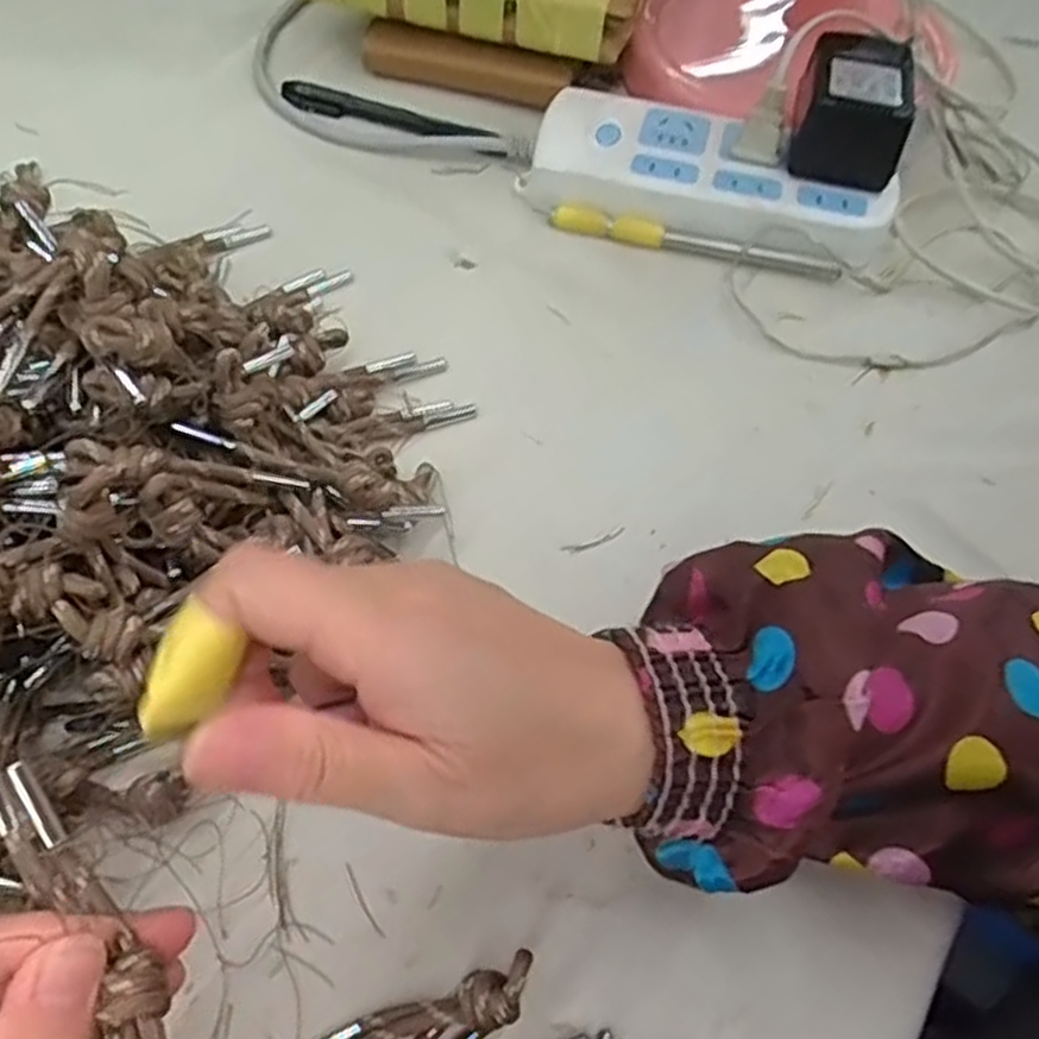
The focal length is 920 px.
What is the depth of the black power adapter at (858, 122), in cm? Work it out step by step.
Opposite edges: (876, 36), (838, 186)
True size across the line of sight ≈ 7.8 cm
Size in pixels = √((876 - 838)² + (186 - 36)²) = 155 px
Depth = focal length × true size / size in pixels = 920 × 7.8 / 155 = 46.3 cm
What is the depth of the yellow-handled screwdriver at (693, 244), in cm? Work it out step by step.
Opposite edges: (550, 213), (839, 276)
True size across the line of sight ≈ 15.0 cm
Size in pixels = √((839 - 550)² + (276 - 213)²) = 296 px
Depth = focal length × true size / size in pixels = 920 × 15.0 / 296 = 46.6 cm
